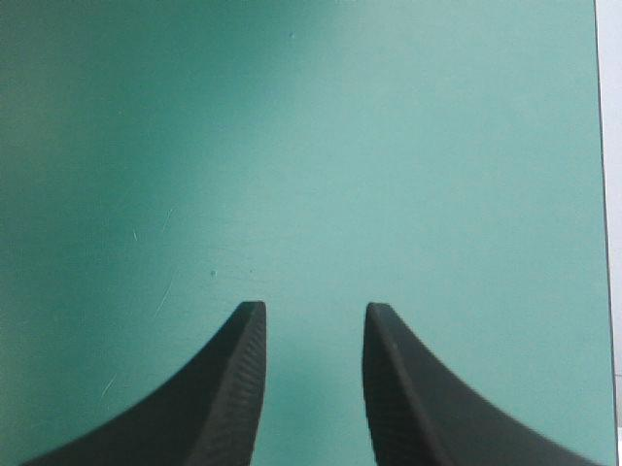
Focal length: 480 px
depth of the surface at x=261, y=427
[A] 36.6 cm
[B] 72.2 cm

A

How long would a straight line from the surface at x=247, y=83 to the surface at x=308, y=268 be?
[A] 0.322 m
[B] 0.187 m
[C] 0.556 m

B

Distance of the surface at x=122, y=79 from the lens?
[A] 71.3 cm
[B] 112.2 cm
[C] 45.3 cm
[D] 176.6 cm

C

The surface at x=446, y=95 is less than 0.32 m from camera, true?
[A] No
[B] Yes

A

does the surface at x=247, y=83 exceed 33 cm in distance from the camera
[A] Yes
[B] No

A

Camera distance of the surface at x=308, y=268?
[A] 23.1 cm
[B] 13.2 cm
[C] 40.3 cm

C

